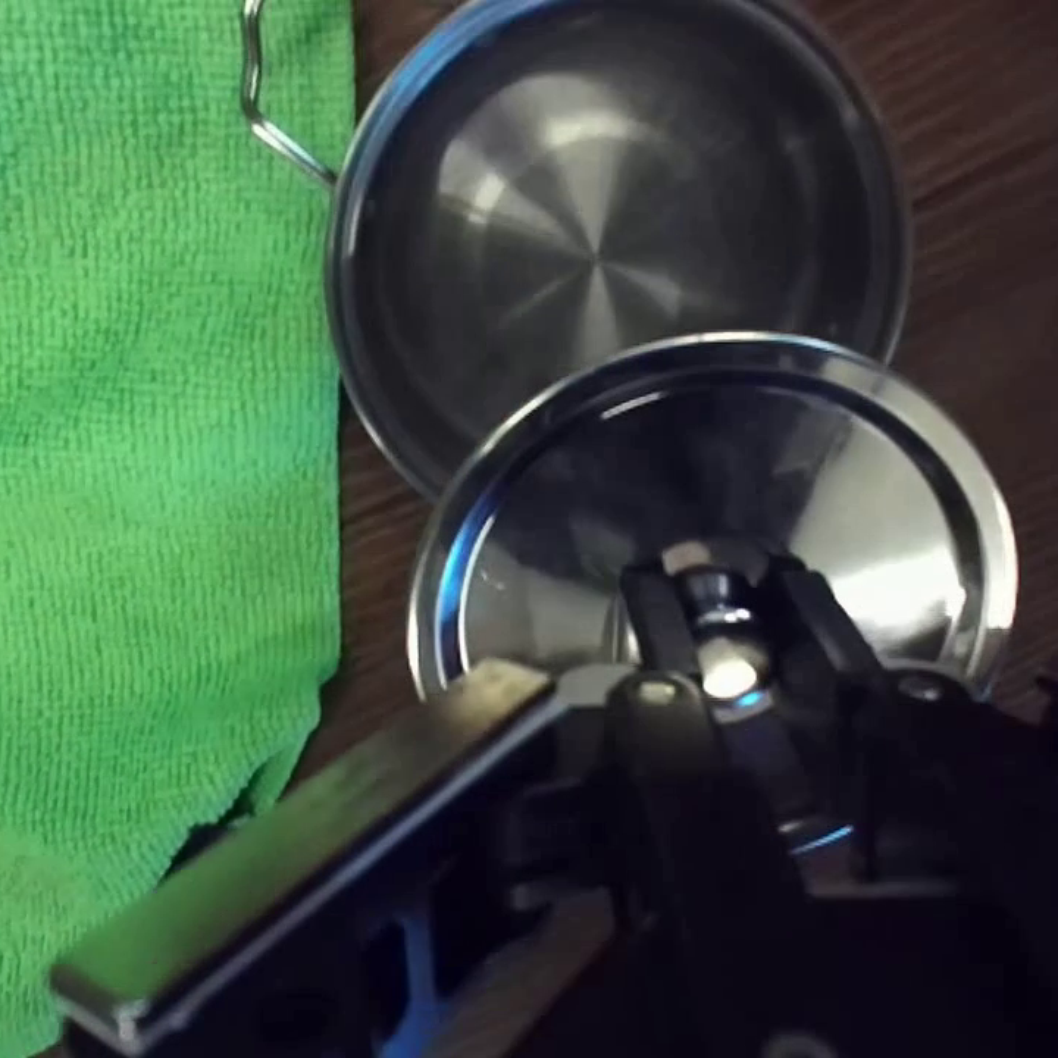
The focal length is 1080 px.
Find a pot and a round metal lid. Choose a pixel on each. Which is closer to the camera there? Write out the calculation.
Pot: at (612, 185), depth ≈ 19.9 cm
Round metal lid: at (756, 438), depth ≈ 17.3 cm
Comparison: 17.3 < 19.9
Closer to the camera: round metal lid
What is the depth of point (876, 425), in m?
0.17
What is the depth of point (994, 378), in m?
0.23
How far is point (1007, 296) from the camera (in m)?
0.22
